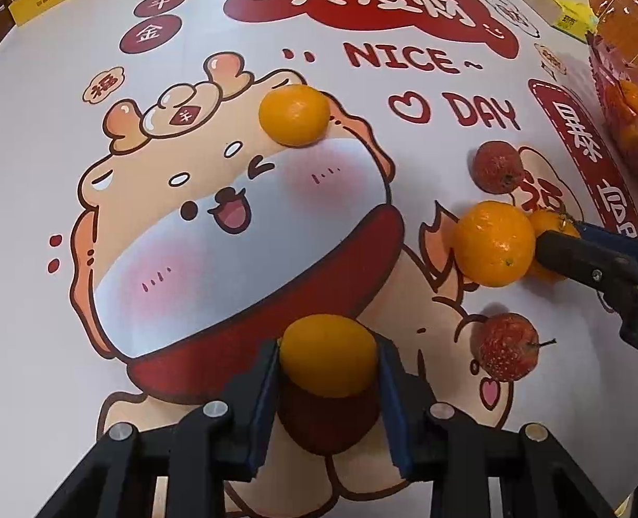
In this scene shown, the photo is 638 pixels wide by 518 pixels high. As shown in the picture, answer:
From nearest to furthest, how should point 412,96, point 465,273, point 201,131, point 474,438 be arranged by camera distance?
point 474,438
point 465,273
point 201,131
point 412,96

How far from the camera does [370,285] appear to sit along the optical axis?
0.462ft

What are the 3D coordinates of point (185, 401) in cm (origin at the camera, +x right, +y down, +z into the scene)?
(-5.6, 5.9, 11.6)

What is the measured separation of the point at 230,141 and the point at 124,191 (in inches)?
2.44

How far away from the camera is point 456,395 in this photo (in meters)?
0.13

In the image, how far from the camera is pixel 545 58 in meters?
0.25

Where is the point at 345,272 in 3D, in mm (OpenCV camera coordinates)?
(12, 6, 141)

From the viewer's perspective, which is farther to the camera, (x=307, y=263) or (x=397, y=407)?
(x=307, y=263)

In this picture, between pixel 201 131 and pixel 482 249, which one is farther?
pixel 201 131

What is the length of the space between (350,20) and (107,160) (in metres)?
0.21

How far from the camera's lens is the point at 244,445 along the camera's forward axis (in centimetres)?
6.8

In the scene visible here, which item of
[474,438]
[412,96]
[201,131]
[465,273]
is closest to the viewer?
[474,438]

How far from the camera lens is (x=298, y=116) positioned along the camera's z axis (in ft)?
0.45

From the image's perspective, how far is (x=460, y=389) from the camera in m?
0.13

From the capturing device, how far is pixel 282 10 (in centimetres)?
20.7

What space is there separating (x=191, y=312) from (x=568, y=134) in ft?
1.04

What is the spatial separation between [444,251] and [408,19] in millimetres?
228

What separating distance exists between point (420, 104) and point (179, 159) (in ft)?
0.49

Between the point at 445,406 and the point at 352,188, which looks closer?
the point at 445,406

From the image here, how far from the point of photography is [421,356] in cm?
13.3

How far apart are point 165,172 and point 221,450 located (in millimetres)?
134

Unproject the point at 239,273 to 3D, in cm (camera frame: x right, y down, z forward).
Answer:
(-3.4, 0.6, 13.6)

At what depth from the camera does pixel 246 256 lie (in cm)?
13.8
